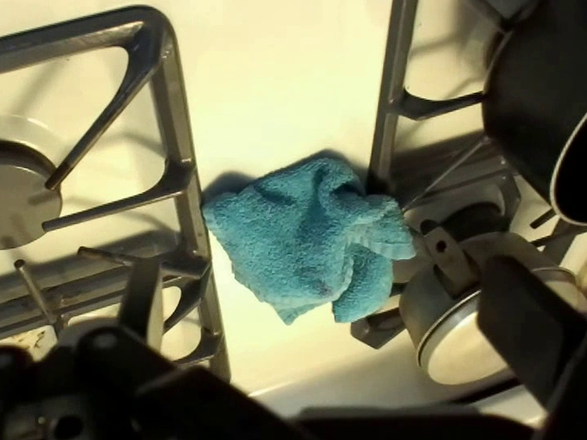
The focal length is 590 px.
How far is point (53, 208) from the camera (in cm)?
39.8
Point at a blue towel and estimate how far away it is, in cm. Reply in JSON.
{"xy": [299, 233], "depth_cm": 46.5}
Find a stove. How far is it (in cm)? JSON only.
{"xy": [274, 45], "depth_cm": 36.2}
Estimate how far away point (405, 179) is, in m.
0.491
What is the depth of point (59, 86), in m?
0.359
